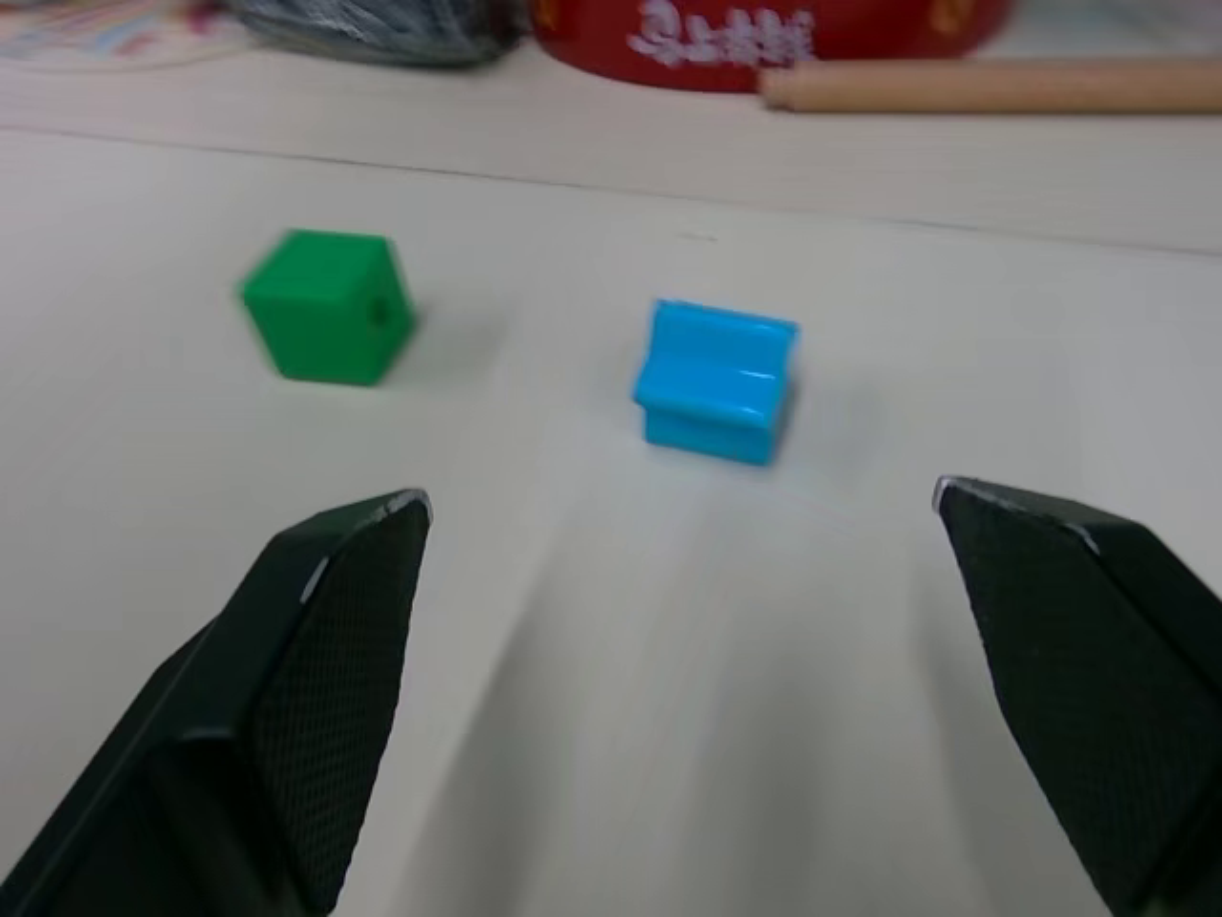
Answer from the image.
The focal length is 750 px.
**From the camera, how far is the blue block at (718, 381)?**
about 16.2 cm

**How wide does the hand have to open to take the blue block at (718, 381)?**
about 3.2 cm

